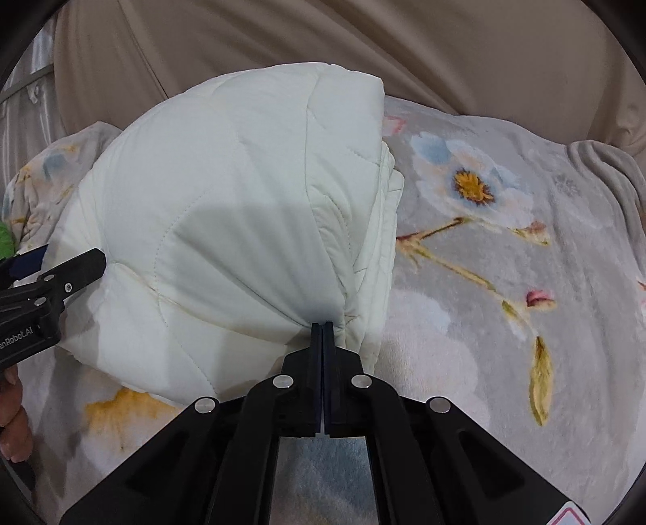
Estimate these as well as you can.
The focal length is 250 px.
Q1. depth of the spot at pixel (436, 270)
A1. 184 millimeters or so.

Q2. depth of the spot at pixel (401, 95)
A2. 367 millimeters or so.

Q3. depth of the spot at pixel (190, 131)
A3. 107 millimeters or so.

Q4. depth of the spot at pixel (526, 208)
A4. 221 millimeters or so.

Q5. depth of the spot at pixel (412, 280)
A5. 180 millimeters or so.

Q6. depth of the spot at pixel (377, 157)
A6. 128 millimeters or so.

